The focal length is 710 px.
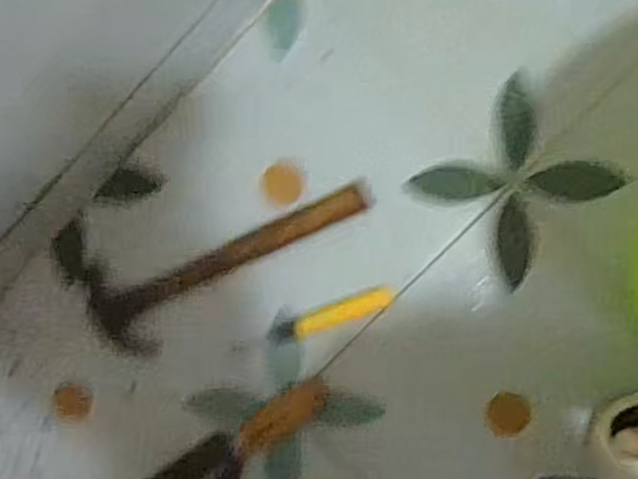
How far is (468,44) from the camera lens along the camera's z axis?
2.157ft

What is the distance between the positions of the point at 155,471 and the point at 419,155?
15.70 inches

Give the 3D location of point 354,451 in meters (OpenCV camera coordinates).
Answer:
(0.035, 0.206, 0.668)

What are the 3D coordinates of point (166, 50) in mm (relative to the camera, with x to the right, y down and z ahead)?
(-129, -158, 624)

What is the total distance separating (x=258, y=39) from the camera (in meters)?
0.672

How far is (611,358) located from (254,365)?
330 millimetres

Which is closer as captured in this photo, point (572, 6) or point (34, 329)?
point (572, 6)

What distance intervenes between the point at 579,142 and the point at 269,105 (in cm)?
28.4

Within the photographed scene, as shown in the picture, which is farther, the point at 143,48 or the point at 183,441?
the point at 183,441

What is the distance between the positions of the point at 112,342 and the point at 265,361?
0.153 meters

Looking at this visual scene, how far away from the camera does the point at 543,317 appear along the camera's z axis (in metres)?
0.646

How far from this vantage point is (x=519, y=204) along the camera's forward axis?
2.135 ft

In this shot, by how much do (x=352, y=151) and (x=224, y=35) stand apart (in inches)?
6.00

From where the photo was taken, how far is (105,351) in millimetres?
693

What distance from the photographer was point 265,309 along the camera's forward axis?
2.196ft

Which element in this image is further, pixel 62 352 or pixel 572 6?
pixel 62 352

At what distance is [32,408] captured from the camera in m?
0.716

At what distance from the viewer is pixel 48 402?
0.713 m

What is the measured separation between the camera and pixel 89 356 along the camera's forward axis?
0.695 m

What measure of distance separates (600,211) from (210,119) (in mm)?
370

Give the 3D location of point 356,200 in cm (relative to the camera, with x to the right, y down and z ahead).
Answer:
(3.6, -3.5, 66.9)
